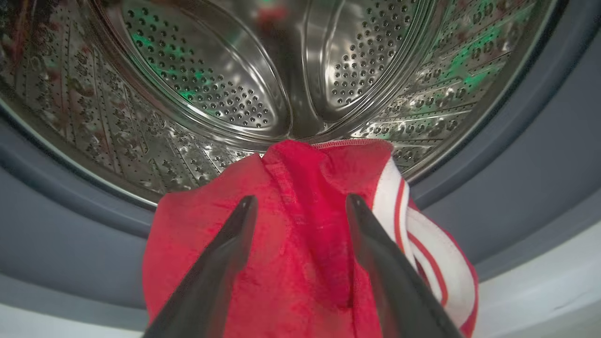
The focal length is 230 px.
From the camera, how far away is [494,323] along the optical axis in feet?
0.56

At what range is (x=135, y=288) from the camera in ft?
0.51

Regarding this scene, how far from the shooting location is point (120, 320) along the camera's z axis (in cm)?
14.7

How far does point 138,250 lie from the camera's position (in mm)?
172

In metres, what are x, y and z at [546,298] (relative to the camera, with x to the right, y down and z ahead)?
(0.170, 0.082, 0.149)

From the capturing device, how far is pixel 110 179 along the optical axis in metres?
0.19

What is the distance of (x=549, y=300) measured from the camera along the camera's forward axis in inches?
5.84

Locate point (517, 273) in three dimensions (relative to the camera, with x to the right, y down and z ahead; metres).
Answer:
(0.139, 0.060, 0.141)

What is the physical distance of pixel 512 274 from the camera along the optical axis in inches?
5.59

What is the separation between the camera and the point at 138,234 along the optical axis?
0.18 m

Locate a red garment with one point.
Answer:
[291,263]
